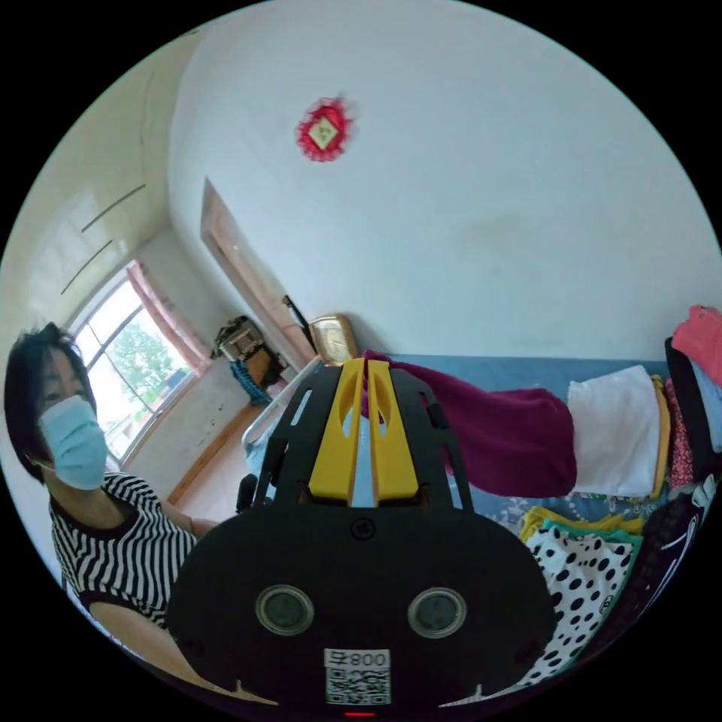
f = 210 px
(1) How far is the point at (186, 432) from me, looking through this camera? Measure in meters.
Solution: 2.809 m
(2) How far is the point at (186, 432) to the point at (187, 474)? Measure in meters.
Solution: 0.792 m
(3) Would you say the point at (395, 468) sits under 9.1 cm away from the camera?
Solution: Yep
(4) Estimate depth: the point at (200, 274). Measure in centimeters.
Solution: 277.6 cm
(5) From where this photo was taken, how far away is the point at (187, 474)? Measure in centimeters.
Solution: 265.7 cm
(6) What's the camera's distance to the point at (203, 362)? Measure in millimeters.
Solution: 2953 mm
